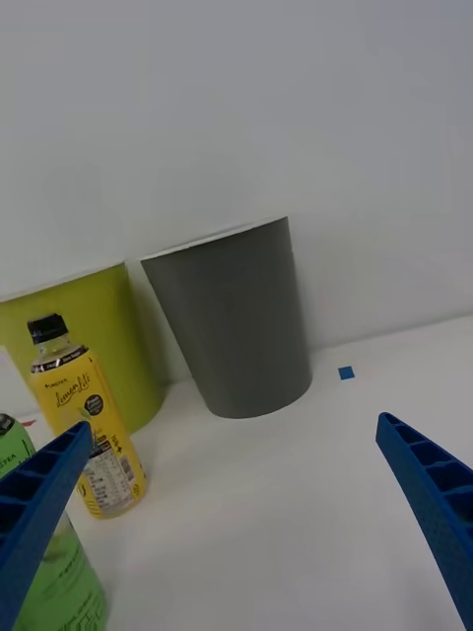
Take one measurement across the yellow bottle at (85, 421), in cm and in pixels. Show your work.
Physical size ≈ 20.4 cm
Edges: (40, 318), (124, 511)
Apparent size = √((124 − 40)² + (511 − 318)²) = 210 px
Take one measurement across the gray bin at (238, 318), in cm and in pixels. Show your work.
Physical size ≈ 16.4 cm
Edges: (178, 343), (300, 307)
Apparent size = √((300 − 178)² + (343 − 307)²) = 127 px
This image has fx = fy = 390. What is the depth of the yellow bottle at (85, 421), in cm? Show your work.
Distance from the camera = focal length × physical size ÷ apparent size = 390 × 20.4 ÷ 210 = 37.9 cm
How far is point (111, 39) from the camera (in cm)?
52.9
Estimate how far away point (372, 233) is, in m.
0.583
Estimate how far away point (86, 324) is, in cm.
48.1
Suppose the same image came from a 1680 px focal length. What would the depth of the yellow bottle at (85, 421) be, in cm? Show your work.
Distance from the camera = focal length × physical size ÷ apparent size = 1680 × 20.4 ÷ 210 = 163.2 cm
